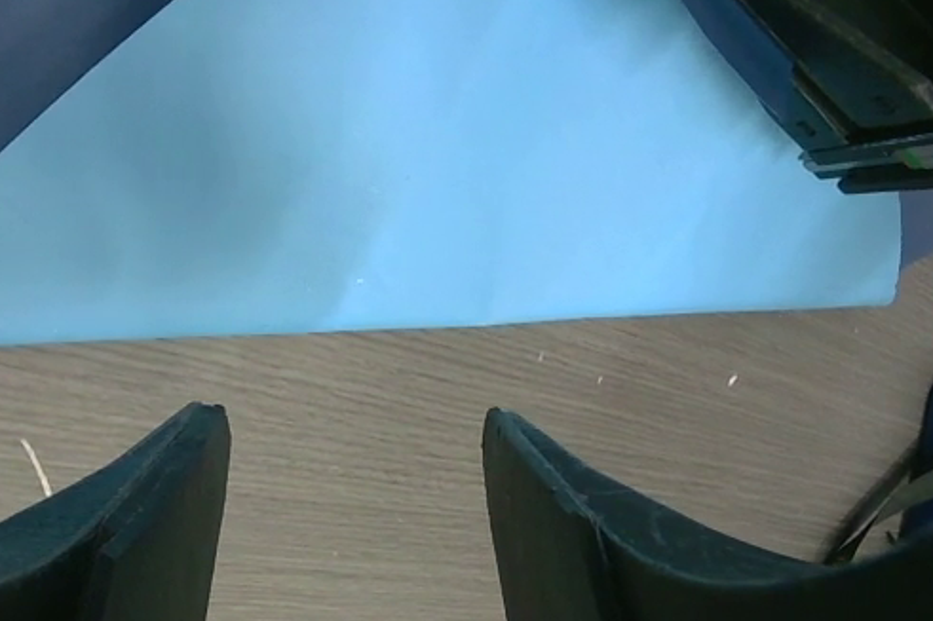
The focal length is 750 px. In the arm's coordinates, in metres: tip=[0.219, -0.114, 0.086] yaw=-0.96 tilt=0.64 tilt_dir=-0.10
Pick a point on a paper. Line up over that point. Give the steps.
Paper: pixel (441, 105)
Where the gripper would land: (239, 305)
Gap right in the image ≈ 0.062 m
Gap up in the image ≈ 0.052 m
Image right, in the arm's axes = (cos(yaw), sin(yaw)) = (cos(-0.96), sin(-0.96)) = (0.574, -0.819)
Image up, in the arm's axes = (-sin(yaw), cos(yaw)) = (0.819, 0.574)
Move = gap right · image right + gap up · image up = 0.062 · (0.574, -0.819) + 0.052 · (0.819, 0.574) = (0.078, -0.021) m
Target = tip + move = (0.219, -0.114) + (0.078, -0.021) = (0.297, -0.135) m
Distance to move = √(0.078² + (-0.021)²) = 0.081 m
Lined up before moving (within 0.02 m)? 0.081 ≥ 0.02, so no
